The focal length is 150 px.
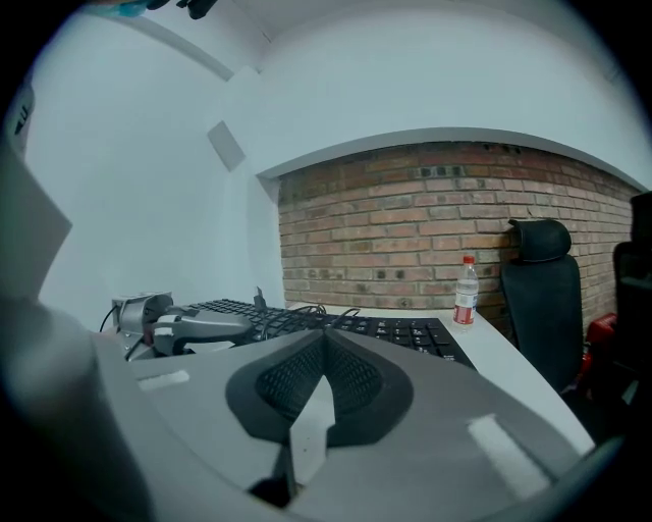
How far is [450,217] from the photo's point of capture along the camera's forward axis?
51.7 cm

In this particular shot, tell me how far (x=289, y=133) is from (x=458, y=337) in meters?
1.026

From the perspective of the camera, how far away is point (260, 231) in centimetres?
74.7

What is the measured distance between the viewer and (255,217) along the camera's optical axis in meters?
0.721

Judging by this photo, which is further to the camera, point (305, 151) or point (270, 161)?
point (270, 161)

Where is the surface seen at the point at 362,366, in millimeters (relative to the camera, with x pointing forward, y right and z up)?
(71, 19, -57)

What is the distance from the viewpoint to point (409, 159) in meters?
0.564

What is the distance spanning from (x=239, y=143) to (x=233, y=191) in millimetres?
253

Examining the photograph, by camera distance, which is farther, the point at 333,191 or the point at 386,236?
the point at 333,191

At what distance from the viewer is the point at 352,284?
699 mm

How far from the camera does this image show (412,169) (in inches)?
22.22

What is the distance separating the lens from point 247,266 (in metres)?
0.682

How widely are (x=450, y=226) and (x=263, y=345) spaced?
72.0 cm

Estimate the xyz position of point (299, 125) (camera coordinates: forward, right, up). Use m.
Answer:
(0.570, -0.125, 0.605)

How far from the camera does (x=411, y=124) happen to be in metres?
0.412

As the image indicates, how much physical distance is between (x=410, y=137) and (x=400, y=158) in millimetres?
118

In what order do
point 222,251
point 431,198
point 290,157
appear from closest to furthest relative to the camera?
point 431,198, point 290,157, point 222,251
